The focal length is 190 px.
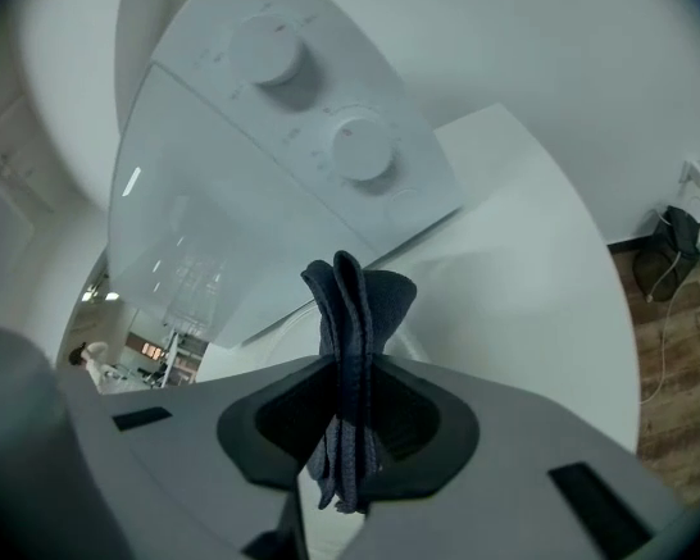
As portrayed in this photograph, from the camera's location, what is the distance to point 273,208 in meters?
0.13

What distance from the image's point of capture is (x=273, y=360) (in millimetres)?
252

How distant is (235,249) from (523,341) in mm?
233

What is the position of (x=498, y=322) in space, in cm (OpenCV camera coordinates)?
(10.0, 3.1, 11.2)

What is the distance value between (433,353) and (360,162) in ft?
0.46

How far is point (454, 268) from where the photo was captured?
0.15 meters

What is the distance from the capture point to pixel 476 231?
145mm

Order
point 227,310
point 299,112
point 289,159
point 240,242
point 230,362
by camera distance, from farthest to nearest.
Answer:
point 230,362 → point 227,310 → point 240,242 → point 289,159 → point 299,112

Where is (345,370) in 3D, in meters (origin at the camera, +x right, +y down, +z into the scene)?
(-0.003, 0.049, 0.100)

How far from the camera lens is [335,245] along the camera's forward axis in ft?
0.54

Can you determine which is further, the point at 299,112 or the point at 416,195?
the point at 416,195

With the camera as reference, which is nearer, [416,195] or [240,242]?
[416,195]

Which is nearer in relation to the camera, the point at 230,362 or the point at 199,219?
the point at 199,219

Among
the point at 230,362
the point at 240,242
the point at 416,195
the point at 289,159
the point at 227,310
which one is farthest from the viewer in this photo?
the point at 230,362

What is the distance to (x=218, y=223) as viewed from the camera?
5.41 inches

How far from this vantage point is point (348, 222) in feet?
0.49

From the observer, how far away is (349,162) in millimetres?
102

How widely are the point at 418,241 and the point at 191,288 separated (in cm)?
26.5

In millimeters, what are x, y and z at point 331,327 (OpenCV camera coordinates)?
(-10, 26, 106)

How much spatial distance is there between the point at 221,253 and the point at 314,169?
0.12 m

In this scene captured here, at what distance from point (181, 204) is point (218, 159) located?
0.06 meters

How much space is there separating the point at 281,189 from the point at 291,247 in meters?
0.06

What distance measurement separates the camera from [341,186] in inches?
4.87
